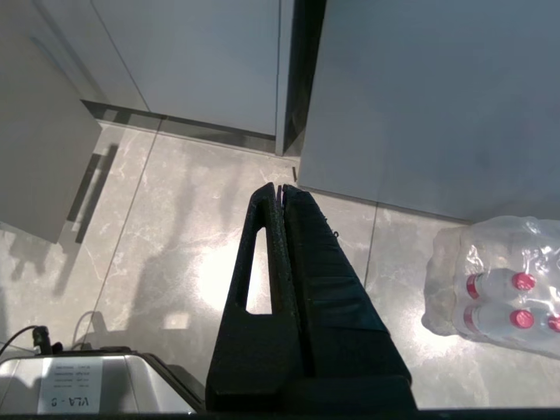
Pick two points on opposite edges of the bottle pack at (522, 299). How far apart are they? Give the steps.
Actual size ≈ 25.2 cm
Opposite edges: (522, 217), (522, 350)
Size in the image = 350 - 217 = 133 px
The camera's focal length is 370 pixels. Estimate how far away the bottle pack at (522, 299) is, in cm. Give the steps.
Depth = focal length × actual size / size in the image = 370 × 25.2 / 133 = 70.1 cm
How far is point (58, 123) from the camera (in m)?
0.76
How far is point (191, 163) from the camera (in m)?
0.97
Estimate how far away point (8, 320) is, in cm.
90.0
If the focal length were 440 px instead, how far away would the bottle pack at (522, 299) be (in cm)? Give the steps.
Depth = focal length × actual size / size in the image = 440 × 25.2 / 133 = 83.4 cm
